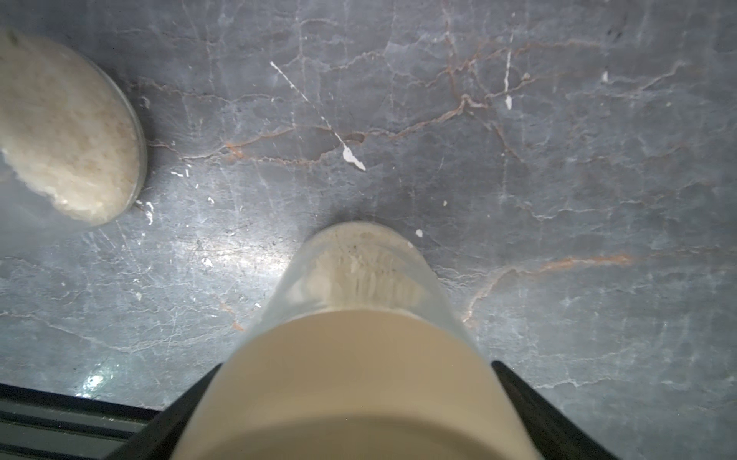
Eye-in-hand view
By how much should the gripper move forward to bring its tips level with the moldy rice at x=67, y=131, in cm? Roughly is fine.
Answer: 4 cm
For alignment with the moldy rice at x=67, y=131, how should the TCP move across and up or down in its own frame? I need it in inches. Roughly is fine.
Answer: Left by 5 in, up by 3 in
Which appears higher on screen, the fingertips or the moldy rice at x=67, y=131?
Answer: The moldy rice at x=67, y=131
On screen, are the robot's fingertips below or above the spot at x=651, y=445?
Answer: Above
